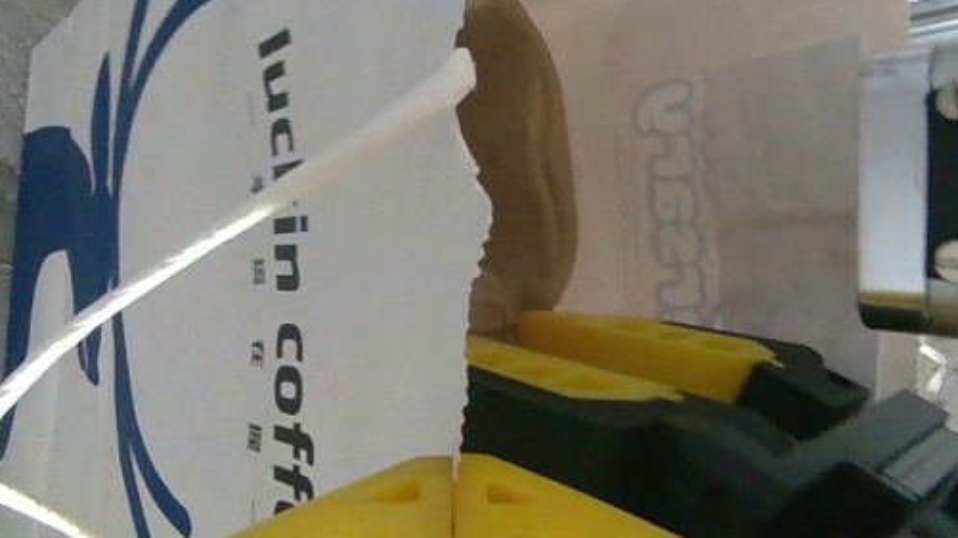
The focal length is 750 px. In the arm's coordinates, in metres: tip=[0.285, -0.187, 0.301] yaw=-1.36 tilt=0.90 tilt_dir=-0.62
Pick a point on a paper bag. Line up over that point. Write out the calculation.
Paper bag: at (228, 393)
Going straight down, the gripper lands at: (286, 452)
Error right in the picture ≈ 0.002 m
Error up in the picture ≈ 0.007 m
Picture right, in the arm's axes = (cos(yaw), sin(yaw)) = (cos(-1.36), sin(-1.36)) = (0.209, -0.978)
Picture up, in the arm's axes = (-sin(yaw), cos(yaw)) = (0.978, 0.209)
Move = error right × picture right + error up × picture up = 0.002 × (0.209, -0.978) + 0.007 × (0.978, 0.209) = (0.007, 0.000) m
New position = tip + move = (0.285, -0.187) + (0.007, 0.000) = (0.292, -0.187) m
Length of the move = √(0.007² + 0.000²) = 0.007 m
Lined up to begin with (within 0.02 m)? 0.007 < 0.02, so yes
